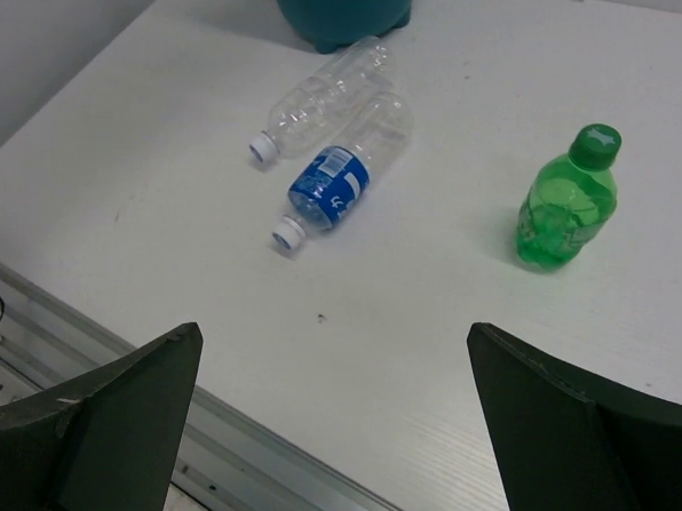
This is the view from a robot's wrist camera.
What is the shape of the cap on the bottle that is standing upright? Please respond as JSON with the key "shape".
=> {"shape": "cylindrical"}
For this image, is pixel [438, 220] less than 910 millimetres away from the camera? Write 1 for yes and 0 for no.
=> 1
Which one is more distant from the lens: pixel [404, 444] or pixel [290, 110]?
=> pixel [290, 110]
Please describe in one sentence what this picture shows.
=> The picture shows a gripper above a white surface on which two clear plastic bottles lie on their sides, a green bottle stands upright, and a teal object is partly visible at the top edge.
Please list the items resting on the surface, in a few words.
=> Three plastic bottles, one teal object
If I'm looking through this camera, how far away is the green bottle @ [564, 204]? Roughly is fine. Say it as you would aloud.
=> three hundred sixty-two millimetres
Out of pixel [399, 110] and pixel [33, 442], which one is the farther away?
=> pixel [399, 110]
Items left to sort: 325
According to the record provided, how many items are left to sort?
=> There are 325 items left to sort.
